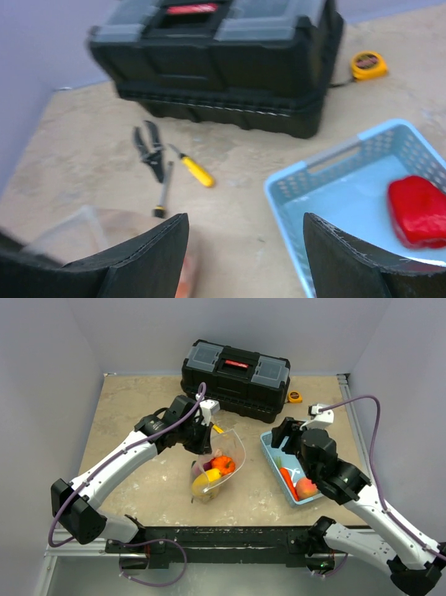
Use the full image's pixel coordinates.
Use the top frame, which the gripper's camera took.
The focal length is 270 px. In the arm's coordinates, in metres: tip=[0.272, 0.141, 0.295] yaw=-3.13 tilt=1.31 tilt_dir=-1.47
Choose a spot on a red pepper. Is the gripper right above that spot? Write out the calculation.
Red pepper: at (425, 211)
Where the gripper would land: (309, 280)
Offset right in the image: about 0.151 m
Offset up in the image: about 0.058 m
Image right, in the arm's axes = (cos(yaw), sin(yaw)) = (cos(-3.13), sin(-3.13)) = (-1.000, -0.012)
Image up, in the arm's axes = (-sin(yaw), cos(yaw)) = (0.012, -1.000)
Move = offset right * image right + offset up * image up = 0.151 * (-1.000, -0.012) + 0.058 * (0.012, -1.000) = (-0.150, -0.060) m
Target = tip + move = (0.272, 0.141) + (-0.150, -0.060) = (0.122, 0.081) m
Length of the move = sqrt((-0.150)^2 + (-0.060)^2) = 0.162 m
Lined up (within 0.02 m)? 0.162 >= 0.02, so no
